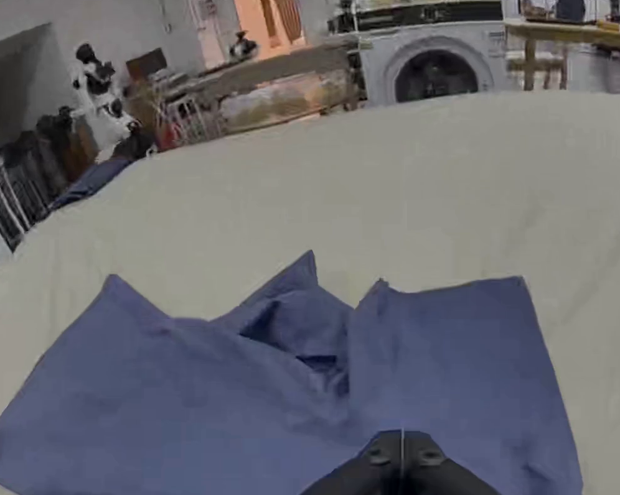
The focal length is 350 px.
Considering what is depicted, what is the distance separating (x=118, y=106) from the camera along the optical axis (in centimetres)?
353.3

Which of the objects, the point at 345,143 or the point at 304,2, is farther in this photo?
the point at 304,2

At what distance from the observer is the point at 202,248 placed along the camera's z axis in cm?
54.8

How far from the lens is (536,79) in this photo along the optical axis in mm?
1249

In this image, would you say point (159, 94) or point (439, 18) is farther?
point (159, 94)

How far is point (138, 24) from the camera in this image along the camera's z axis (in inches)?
190.49

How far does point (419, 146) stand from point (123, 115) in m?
4.02

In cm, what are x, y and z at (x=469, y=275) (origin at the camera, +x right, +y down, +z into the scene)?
(16.3, 2.7, 33.7)

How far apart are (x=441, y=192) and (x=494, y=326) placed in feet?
0.84

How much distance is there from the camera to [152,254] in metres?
0.59

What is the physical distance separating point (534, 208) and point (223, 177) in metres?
0.63

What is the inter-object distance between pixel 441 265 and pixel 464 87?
4.163 feet

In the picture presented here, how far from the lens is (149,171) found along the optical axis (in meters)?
1.04

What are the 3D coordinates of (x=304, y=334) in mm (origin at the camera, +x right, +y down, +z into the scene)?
(-7, 81, 326)

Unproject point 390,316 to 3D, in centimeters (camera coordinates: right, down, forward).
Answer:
(7.3, 6.4, 31.3)

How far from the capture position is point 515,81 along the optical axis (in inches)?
48.58

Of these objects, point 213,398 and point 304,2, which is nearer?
point 213,398

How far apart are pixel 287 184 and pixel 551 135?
0.51m

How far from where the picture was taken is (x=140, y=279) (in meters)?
0.54

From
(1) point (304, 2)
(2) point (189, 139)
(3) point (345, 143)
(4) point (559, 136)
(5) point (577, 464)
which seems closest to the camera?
(5) point (577, 464)

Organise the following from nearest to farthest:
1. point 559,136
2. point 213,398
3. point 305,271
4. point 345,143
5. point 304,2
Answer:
point 213,398, point 305,271, point 559,136, point 345,143, point 304,2

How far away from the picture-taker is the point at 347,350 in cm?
29.5

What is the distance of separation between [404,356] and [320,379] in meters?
0.07
